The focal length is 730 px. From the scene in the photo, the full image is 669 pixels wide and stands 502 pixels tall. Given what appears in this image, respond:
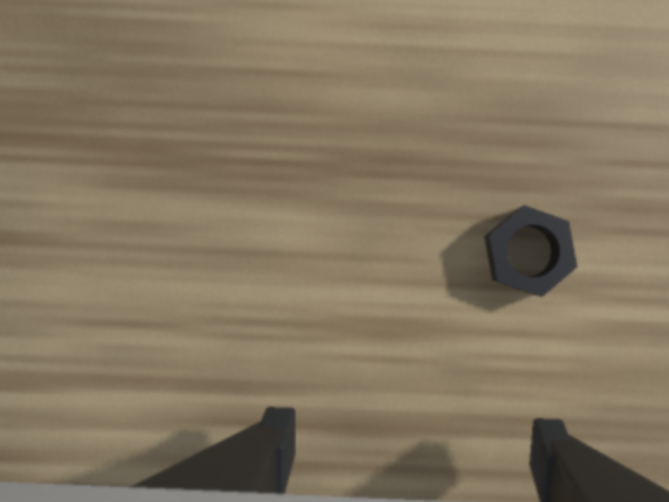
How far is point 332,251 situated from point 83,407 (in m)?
0.07

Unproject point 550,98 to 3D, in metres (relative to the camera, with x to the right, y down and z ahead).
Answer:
(0.055, -0.039, 0.179)

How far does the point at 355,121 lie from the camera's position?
18.2cm

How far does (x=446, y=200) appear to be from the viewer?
181 mm

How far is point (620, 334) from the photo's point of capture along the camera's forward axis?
17.7cm

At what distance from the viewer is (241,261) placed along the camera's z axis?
18.4 centimetres

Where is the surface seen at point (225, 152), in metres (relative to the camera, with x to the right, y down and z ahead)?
(-0.027, -0.025, 0.185)

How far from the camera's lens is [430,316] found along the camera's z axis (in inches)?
7.11

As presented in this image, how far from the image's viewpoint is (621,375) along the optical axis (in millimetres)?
177

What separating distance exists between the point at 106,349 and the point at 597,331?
12.2 centimetres

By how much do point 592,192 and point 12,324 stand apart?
0.487 ft

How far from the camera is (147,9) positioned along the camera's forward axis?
187 mm

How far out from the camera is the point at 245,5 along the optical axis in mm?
185

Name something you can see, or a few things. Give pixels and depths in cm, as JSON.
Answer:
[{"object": "nut", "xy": [557, 251], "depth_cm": 17.1}]
